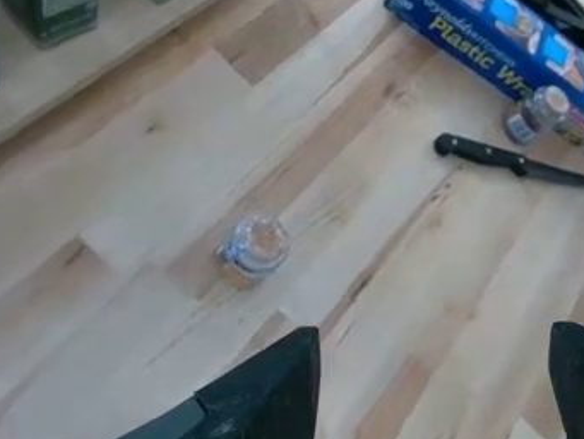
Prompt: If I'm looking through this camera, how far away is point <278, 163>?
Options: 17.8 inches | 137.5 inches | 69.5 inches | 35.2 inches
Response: 17.8 inches

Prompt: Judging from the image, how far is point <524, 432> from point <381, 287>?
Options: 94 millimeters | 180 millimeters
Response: 180 millimeters

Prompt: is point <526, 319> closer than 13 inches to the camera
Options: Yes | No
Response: No

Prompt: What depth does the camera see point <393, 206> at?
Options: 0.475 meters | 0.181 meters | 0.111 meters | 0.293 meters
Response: 0.475 meters

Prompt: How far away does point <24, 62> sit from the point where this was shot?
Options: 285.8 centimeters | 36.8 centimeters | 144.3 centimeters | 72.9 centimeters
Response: 36.8 centimeters

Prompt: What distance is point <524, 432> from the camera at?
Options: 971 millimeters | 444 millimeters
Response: 444 millimeters

